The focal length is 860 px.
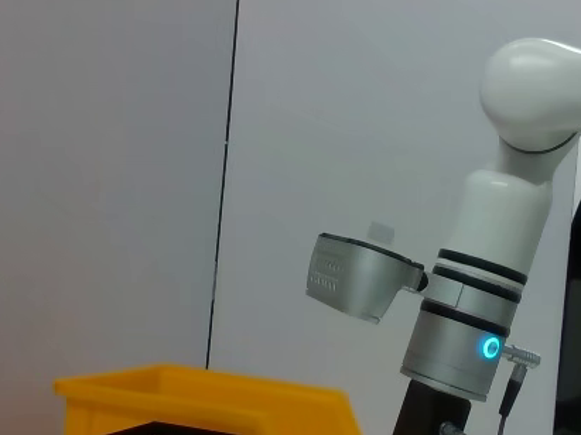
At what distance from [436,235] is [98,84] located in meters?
0.38

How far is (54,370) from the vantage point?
761mm

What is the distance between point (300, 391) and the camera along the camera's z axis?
0.70m

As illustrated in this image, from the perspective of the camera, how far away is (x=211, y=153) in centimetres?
98.3

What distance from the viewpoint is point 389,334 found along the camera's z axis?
0.93 meters

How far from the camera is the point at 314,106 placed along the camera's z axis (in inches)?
38.32

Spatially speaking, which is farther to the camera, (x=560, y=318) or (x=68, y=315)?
(x=560, y=318)

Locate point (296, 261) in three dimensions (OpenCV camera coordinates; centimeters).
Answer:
(0.6, 5.0, 97.2)

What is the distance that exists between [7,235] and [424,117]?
447 mm

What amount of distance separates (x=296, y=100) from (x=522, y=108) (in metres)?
0.51

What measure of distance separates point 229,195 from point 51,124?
0.30 meters

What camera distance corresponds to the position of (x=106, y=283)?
82.1 centimetres

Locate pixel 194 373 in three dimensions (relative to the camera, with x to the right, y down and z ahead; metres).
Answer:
(-0.084, 0.136, 0.750)

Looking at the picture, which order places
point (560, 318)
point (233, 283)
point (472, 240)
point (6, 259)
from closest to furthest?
point (472, 240), point (6, 259), point (560, 318), point (233, 283)

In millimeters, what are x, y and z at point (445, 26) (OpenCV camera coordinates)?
(166, -204, 923)

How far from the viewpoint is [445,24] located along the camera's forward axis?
0.92 metres

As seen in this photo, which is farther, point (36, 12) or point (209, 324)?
point (209, 324)

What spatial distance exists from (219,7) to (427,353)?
0.59m

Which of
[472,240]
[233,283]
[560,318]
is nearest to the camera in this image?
[472,240]

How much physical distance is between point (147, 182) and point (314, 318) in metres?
0.24

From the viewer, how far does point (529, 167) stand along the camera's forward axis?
521 mm

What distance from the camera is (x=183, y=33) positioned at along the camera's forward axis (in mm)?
916

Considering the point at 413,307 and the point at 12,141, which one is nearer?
the point at 12,141
